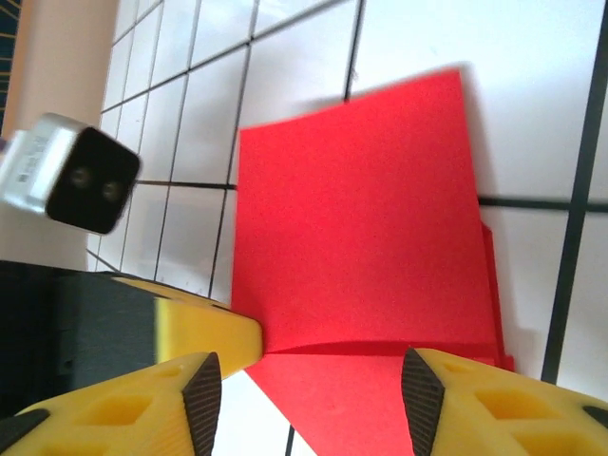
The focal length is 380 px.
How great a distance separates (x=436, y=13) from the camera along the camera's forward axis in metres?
0.147

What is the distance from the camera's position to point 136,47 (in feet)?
1.511

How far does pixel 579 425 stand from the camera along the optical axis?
58 mm

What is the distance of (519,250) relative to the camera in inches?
4.59

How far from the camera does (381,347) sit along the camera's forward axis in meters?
0.132

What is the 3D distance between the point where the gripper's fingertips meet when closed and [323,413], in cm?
5.7

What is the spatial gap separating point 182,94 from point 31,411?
0.313 metres

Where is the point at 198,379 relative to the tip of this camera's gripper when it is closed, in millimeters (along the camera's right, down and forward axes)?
(-25, -2, -11)

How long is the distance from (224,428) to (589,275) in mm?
206

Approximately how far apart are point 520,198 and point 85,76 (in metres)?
0.647

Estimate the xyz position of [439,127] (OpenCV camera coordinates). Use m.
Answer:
(0.050, -0.038, 0.137)

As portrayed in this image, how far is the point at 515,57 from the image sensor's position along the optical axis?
0.123m

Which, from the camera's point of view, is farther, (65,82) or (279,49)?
(65,82)

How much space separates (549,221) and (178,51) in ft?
1.150

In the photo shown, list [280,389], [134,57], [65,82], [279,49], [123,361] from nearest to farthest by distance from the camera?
1. [123,361]
2. [280,389]
3. [279,49]
4. [134,57]
5. [65,82]

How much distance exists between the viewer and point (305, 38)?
20.9 centimetres

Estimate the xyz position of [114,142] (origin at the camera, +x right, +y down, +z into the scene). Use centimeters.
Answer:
(-8.4, -4.0, 16.6)

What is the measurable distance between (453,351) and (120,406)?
9.7 centimetres

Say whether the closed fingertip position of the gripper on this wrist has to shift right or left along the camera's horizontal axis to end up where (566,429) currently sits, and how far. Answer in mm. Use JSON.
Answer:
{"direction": "right", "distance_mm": 38}

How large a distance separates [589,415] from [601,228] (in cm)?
6.3

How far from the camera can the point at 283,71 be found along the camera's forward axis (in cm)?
22.1

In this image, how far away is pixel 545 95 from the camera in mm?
115

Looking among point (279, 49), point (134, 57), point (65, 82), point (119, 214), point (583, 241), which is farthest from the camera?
point (65, 82)

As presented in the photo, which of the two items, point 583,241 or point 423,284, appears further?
point 423,284

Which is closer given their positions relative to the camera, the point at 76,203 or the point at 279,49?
the point at 76,203

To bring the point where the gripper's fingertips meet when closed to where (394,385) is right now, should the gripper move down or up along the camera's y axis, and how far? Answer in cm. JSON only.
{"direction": "down", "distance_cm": 1.8}

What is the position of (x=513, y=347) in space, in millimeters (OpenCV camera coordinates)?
(65, 36, 115)
